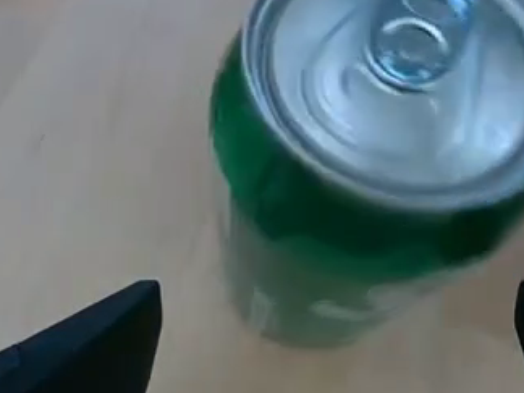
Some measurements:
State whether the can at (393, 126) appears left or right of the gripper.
That's right.
